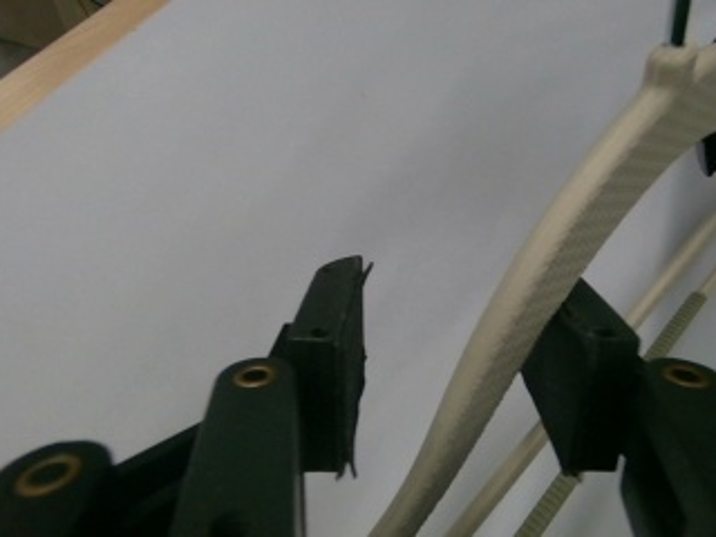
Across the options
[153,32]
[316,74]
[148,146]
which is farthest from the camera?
[153,32]

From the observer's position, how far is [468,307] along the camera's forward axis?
0.738ft

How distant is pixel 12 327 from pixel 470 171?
0.829 ft

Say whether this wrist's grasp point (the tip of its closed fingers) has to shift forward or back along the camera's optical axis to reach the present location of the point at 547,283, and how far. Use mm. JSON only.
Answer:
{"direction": "back", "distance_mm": 44}

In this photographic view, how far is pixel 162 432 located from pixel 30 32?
6.045 ft

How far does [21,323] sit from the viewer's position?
0.254 meters

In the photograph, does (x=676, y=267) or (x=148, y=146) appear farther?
(x=148, y=146)

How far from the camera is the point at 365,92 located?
1.077 ft

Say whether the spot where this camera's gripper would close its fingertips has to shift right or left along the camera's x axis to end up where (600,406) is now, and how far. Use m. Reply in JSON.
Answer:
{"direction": "right", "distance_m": 0.020}

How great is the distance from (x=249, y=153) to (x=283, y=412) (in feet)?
0.869

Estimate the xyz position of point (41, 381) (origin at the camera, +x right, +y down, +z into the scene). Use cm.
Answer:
(-14.5, 5.2, 23.3)

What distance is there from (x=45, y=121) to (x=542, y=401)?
0.384 metres

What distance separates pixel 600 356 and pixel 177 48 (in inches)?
15.97

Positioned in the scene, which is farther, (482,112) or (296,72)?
(296,72)

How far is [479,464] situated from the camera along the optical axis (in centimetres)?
18.5

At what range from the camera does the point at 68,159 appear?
0.323 m

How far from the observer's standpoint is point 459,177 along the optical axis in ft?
0.899

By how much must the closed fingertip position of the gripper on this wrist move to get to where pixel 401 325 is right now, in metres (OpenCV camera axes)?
(0.003, 0.019, 0.112)

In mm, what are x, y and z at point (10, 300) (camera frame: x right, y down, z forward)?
(-179, 17, 263)

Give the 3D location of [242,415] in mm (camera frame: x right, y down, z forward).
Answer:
(-15, 19, 65)

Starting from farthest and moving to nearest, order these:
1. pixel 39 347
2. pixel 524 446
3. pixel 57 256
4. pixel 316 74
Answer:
pixel 316 74 > pixel 57 256 > pixel 39 347 > pixel 524 446

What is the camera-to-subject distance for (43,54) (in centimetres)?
44.1

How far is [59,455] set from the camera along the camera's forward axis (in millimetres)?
63

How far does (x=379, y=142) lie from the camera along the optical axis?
0.982ft

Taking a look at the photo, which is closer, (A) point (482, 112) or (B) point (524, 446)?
(B) point (524, 446)

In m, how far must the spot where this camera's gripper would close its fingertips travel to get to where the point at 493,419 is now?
0.106

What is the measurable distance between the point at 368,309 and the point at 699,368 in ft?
0.556
